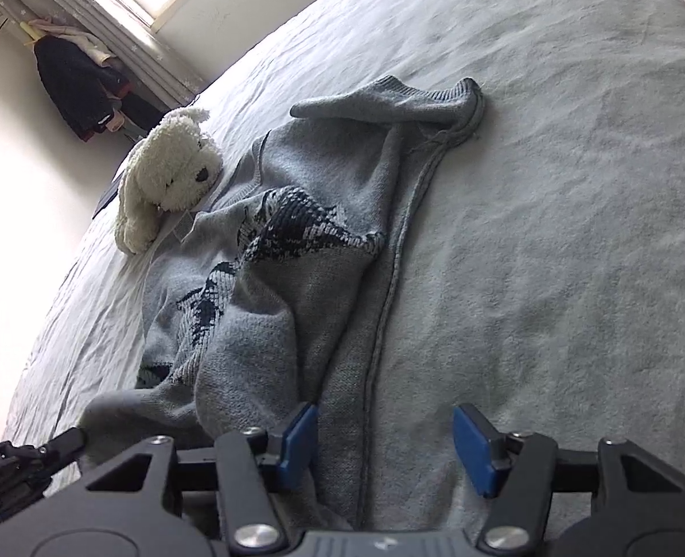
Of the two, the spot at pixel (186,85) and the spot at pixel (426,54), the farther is the spot at pixel (186,85).
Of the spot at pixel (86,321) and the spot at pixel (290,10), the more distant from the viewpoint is the spot at pixel (290,10).
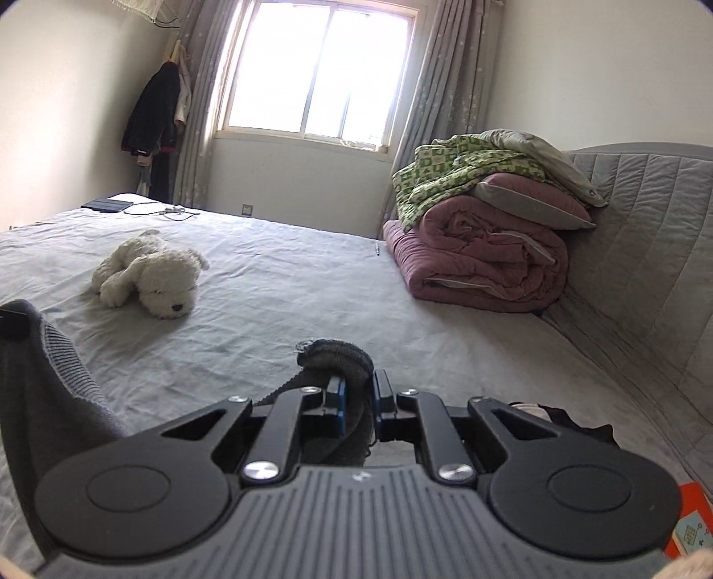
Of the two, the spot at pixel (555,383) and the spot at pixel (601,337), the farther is the spot at pixel (601,337).
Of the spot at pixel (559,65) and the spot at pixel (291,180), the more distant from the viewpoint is the spot at pixel (291,180).
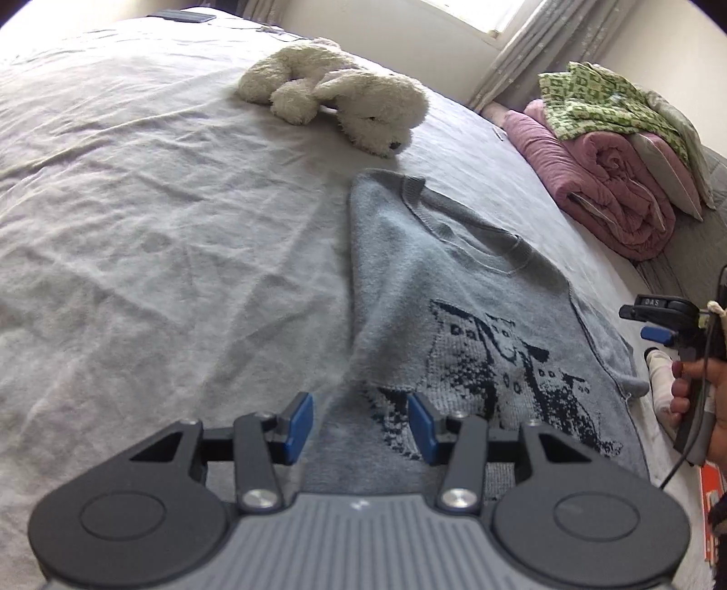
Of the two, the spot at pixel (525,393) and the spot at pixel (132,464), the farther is the spot at pixel (525,393).
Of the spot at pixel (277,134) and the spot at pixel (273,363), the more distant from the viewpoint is the spot at pixel (277,134).
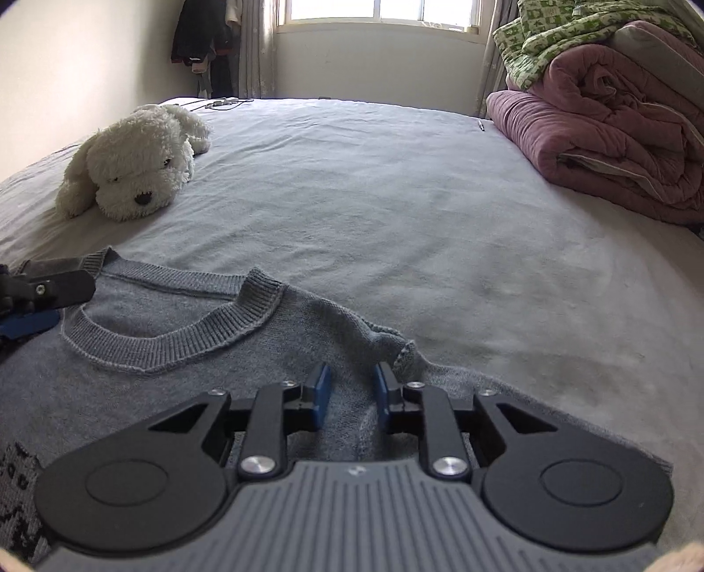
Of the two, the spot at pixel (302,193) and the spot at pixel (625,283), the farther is the spot at pixel (302,193).
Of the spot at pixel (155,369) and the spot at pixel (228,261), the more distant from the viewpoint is the spot at pixel (228,261).
